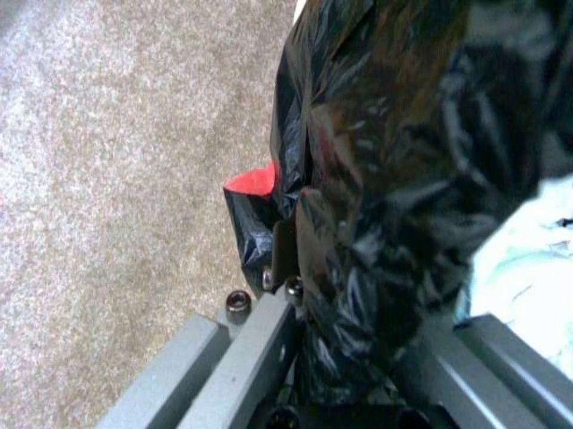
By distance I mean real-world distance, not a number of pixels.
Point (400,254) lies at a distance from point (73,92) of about 16 in.
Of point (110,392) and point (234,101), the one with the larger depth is point (234,101).
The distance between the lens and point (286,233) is 5 in.
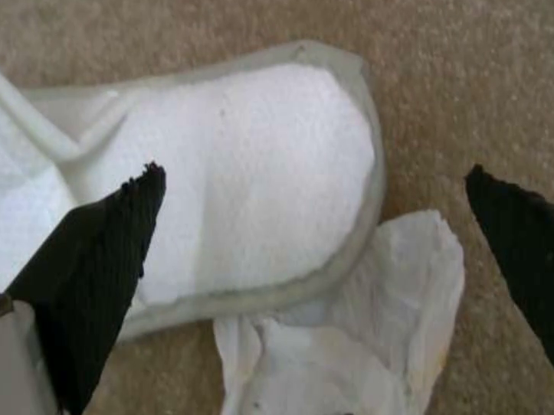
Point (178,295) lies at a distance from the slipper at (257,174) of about 2 in.
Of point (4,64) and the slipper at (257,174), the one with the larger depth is point (4,64).
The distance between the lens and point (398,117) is 7 in.
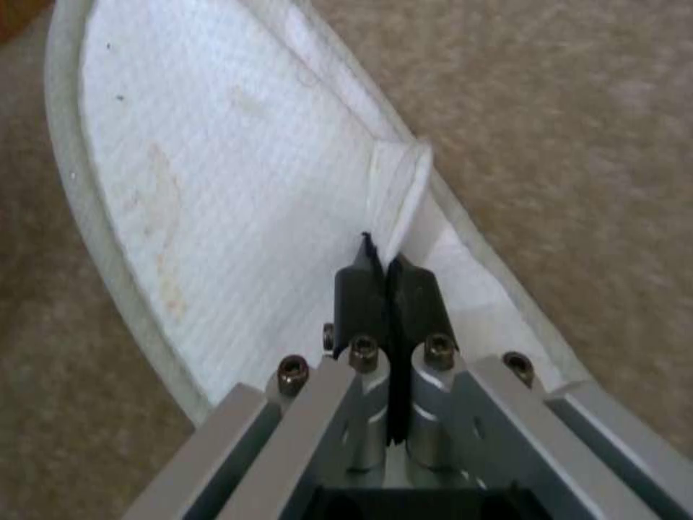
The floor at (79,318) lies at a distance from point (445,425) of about 7 in.
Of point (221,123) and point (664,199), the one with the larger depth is point (221,123).
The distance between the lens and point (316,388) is 3 in.
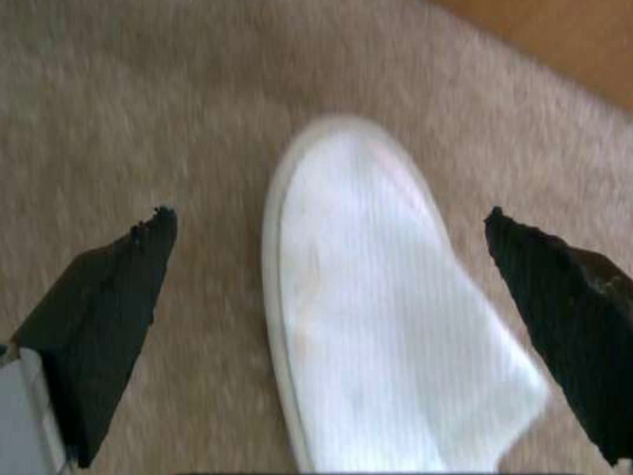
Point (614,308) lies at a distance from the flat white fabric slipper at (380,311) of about 4 in.
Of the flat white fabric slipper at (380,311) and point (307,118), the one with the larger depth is point (307,118).
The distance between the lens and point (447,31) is 12 in.
